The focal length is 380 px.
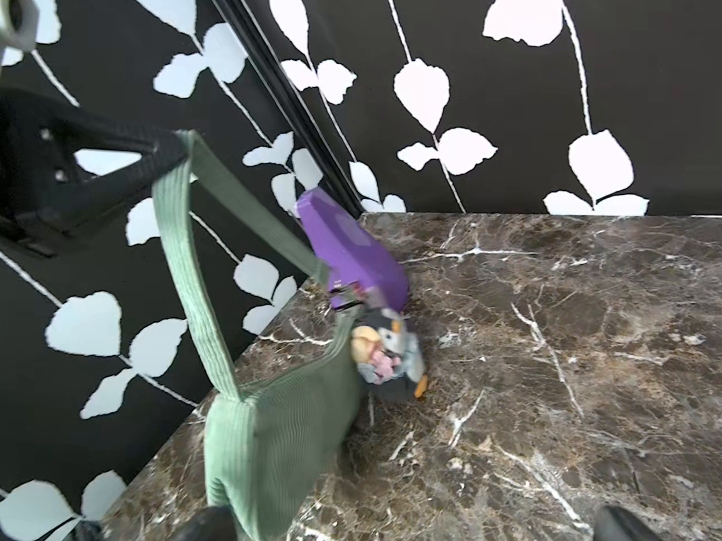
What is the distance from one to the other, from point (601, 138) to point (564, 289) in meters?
0.178

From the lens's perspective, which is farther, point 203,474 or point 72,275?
point 72,275

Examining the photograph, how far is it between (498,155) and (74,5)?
0.623 m

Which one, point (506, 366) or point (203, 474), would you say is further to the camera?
point (203, 474)

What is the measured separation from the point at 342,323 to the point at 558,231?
0.328 m

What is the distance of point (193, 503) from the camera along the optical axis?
1.737ft

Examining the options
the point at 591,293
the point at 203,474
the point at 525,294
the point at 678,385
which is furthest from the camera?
the point at 203,474

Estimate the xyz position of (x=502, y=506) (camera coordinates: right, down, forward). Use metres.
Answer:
(0.128, 0.200, 0.313)

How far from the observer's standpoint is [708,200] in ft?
1.315

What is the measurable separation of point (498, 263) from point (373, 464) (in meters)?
0.307

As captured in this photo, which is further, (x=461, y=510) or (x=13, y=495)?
(x=13, y=495)

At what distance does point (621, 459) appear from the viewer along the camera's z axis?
28.6 cm

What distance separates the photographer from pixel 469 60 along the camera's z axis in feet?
1.648

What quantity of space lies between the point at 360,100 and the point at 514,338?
465mm

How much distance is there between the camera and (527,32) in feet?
1.423

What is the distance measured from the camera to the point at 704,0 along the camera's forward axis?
0.313 m

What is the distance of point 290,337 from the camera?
2.255ft

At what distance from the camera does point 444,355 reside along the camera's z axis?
469 mm

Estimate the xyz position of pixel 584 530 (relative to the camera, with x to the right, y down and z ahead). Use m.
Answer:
(0.179, 0.195, 0.268)

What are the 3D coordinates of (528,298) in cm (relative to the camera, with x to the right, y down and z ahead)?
(21.5, 3.4, 45.9)

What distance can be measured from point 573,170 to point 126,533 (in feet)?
2.586

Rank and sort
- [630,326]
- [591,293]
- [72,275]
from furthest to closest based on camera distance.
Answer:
[72,275]
[591,293]
[630,326]

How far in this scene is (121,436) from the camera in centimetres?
66.7
